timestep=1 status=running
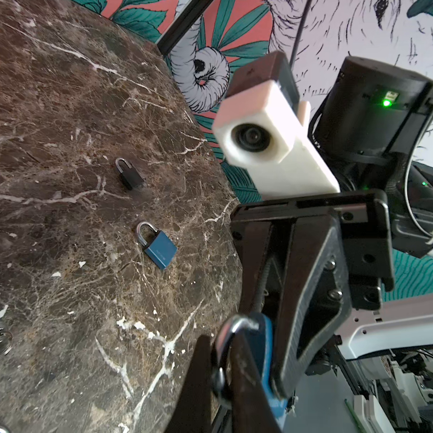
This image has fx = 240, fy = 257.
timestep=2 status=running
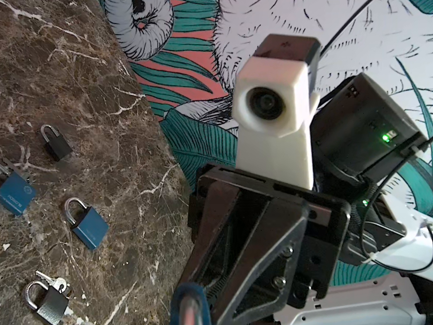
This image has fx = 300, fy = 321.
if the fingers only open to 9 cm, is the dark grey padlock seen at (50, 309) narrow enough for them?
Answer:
yes
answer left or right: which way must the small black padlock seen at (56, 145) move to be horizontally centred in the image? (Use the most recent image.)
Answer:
right
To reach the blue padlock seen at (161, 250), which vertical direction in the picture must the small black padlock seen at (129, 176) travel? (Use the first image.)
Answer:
down
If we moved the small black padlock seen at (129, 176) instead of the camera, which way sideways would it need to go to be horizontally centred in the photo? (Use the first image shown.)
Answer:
right
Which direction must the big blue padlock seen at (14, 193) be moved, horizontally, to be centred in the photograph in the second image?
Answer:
right
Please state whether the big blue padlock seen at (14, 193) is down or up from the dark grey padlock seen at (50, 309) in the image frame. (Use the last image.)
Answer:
up
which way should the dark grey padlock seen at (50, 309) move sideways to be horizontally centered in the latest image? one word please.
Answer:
right
